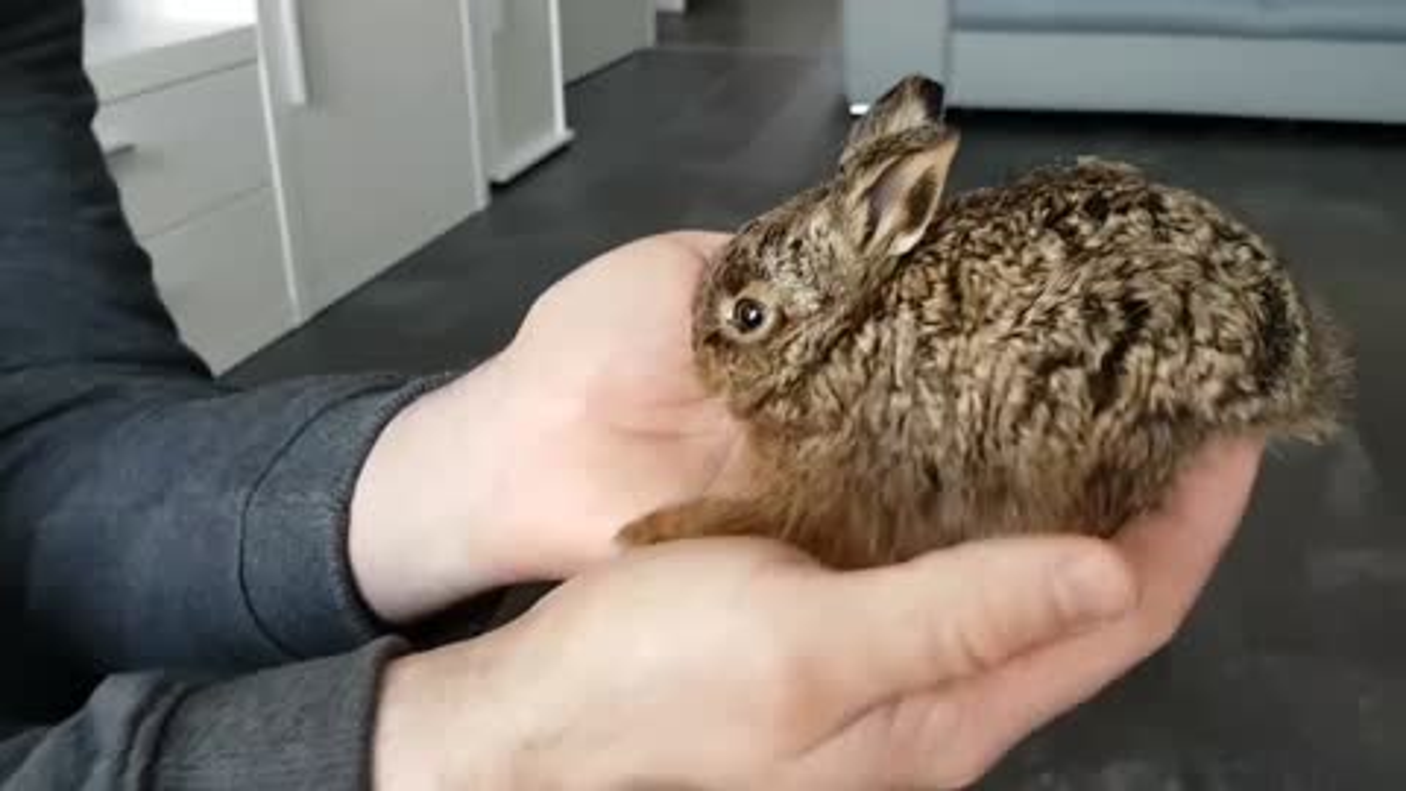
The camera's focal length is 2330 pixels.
How far are the baby rabbit seen at (991, 353) and the sweater cuff seen at (317, 525) from each other? Round it. Roughly 20 cm in a straight line.
Is it the sweater cuff seen at (317, 525) or the baby rabbit that's closer to the camera? The closer one is the baby rabbit.
